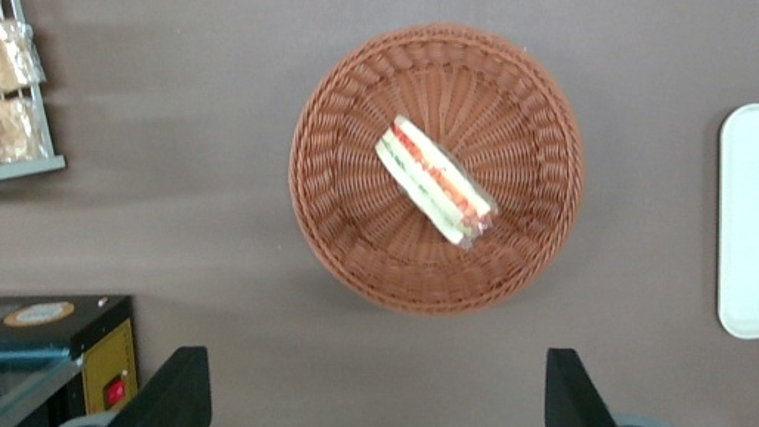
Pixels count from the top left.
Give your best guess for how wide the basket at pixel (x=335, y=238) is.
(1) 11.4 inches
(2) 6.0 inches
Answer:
1
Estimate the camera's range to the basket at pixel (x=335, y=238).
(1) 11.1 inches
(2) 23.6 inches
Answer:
2
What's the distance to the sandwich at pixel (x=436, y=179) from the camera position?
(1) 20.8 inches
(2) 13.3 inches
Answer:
1
